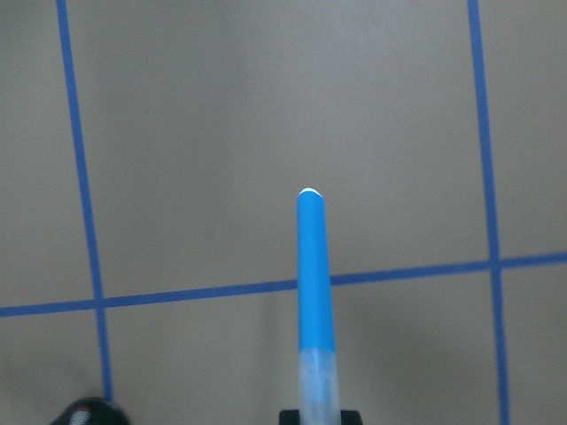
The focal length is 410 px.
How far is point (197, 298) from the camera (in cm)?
37.3
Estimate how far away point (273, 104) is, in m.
0.378
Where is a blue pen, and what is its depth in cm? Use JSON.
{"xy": [320, 406], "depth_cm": 14.4}
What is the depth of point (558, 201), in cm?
37.1
